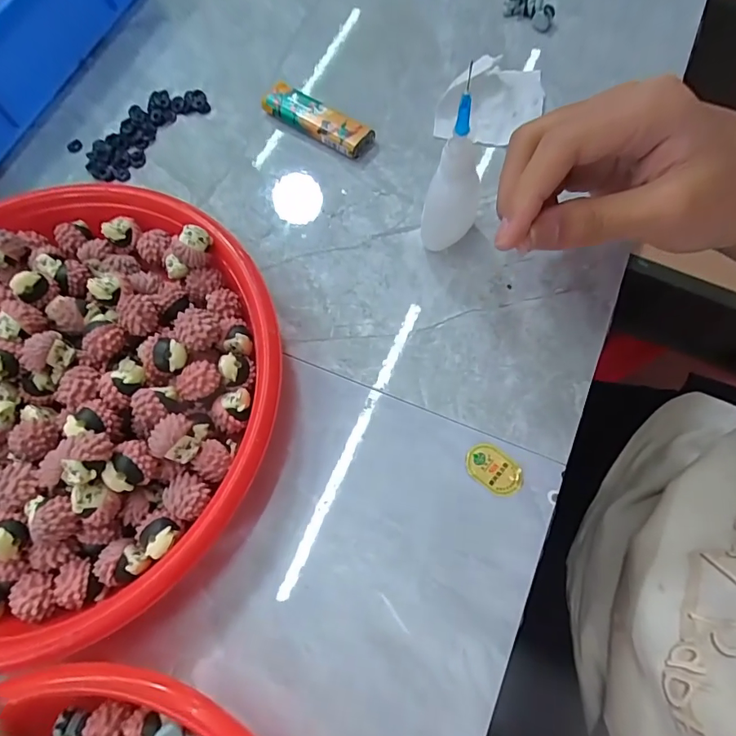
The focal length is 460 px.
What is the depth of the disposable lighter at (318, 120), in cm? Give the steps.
Edge pixels: (266, 94), (368, 147)
True size ≈ 7.3 cm
Size in pixels = √((368 - 266)² + (147 - 94)²) = 115 px
Distance from the camera = focal length · true size / size in pixels = 460 · 7.3 / 115 = 29.2 cm
